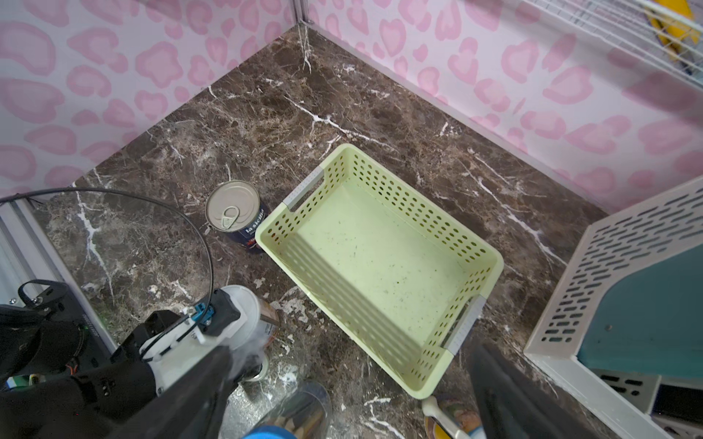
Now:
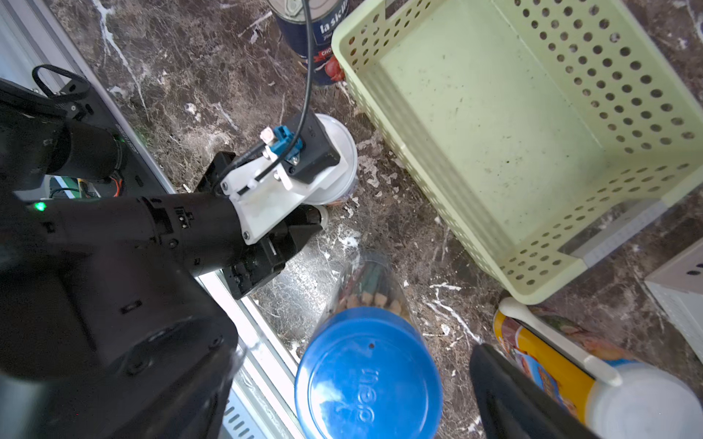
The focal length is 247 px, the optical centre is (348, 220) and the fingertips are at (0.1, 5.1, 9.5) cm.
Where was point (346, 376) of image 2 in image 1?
out of view
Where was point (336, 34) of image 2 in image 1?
[258, 231]
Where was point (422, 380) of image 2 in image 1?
out of view
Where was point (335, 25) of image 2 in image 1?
[256, 226]
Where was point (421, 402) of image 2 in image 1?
out of view
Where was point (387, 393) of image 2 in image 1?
out of view
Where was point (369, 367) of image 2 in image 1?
out of view
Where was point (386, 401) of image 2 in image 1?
out of view
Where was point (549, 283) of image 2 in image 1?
[431, 375]
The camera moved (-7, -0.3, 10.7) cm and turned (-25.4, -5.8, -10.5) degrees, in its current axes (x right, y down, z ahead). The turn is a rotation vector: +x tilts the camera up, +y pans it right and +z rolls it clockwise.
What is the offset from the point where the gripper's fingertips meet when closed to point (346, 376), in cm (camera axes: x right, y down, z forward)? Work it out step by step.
In image 1: out of view, so can't triangulate
Estimated depth ≈ 11.1 cm
Right of the camera ≈ -0.1 cm
Down from the camera ≈ 6.6 cm
From the fingertips = (right, down, depth) - fingertips = (-0.1, 6.6, 11.1) - (0.1, 5.1, 9.5) = (-0.2, 1.5, 1.6) cm
Would the fingertips close on that exact spot? no
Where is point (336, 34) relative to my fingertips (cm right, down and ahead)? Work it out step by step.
In image 1: (258, 231)
Lens distortion: small, but non-square pixels can throw off triangulation
Estimated depth ≈ 22.3 cm
Right of the camera ≈ -1.1 cm
Down from the camera ≈ -15.7 cm
From the fingertips = (right, down, depth) - fingertips = (-1.1, -15.7, 22.3) - (0.1, 5.1, 9.5) = (-1.2, -20.8, 12.8) cm
Would the fingertips close on that exact spot? no
